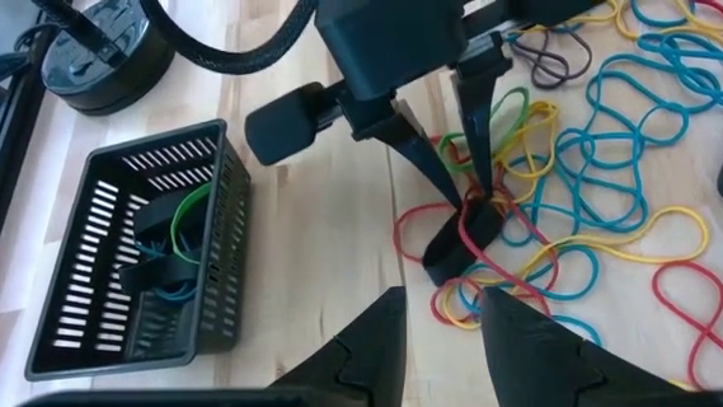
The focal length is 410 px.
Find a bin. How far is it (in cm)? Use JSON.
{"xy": [137, 255], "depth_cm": 29.9}
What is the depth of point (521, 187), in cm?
25.2
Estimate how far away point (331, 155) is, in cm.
30.0
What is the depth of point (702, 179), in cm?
22.8
